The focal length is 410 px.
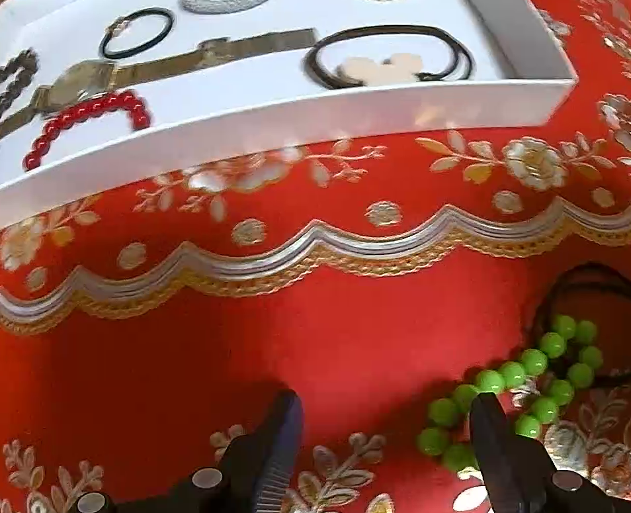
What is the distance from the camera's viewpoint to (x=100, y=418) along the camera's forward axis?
126 mm

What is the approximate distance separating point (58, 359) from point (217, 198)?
0.090 m

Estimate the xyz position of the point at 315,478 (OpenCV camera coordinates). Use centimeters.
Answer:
(-0.2, 7.0, 11.6)

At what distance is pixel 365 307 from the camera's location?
0.136 metres

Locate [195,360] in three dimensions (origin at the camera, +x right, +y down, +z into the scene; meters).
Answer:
(-0.042, 0.034, 0.133)

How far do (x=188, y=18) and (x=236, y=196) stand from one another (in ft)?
0.421

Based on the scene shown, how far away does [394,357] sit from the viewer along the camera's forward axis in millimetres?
130

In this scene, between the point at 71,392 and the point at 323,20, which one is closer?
the point at 71,392

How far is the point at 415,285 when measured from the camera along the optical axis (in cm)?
13.8

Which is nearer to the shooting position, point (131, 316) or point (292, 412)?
point (292, 412)

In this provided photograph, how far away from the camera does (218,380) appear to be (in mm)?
130

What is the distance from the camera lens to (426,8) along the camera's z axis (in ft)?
0.635

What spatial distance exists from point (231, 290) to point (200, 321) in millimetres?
15

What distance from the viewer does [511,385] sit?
0.120m

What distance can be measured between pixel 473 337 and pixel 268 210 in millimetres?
87

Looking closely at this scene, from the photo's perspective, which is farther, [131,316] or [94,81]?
[94,81]

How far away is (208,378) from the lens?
0.426ft

